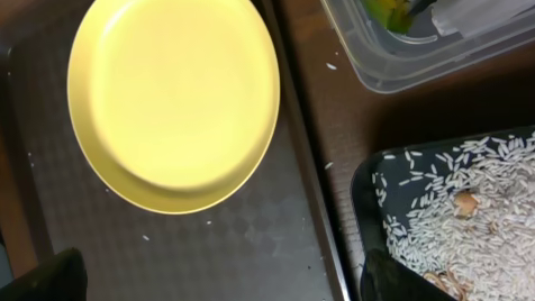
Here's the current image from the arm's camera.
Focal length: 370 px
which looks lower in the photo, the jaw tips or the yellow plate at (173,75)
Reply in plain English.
The jaw tips are lower in the photo.
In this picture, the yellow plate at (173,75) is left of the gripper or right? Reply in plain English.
Easy: left.
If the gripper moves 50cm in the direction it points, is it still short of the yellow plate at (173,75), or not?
No
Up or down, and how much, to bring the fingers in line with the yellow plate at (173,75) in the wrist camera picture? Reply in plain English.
That's 0.4cm up, gripper frame.
